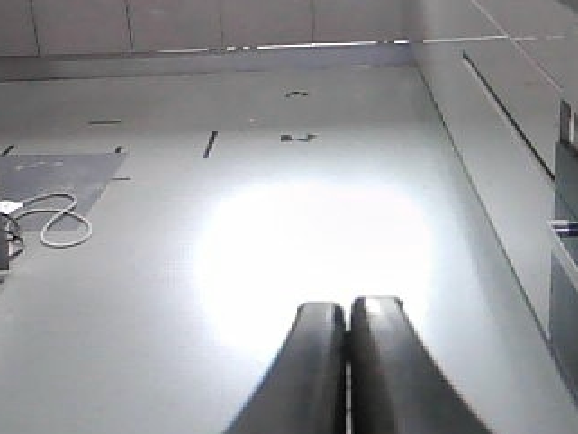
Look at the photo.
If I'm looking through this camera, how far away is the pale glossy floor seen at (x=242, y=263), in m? 2.210 m from the camera.
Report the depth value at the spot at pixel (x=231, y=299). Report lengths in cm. Its depth is about 204.4 cm.
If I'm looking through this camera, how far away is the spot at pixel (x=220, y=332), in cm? Maybe 191.9 cm.
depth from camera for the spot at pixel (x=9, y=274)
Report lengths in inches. 88.2 in or so.
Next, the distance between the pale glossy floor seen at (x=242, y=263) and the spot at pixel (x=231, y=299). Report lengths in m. The distance is about 0.181 m.
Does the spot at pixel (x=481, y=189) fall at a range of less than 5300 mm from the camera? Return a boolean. True
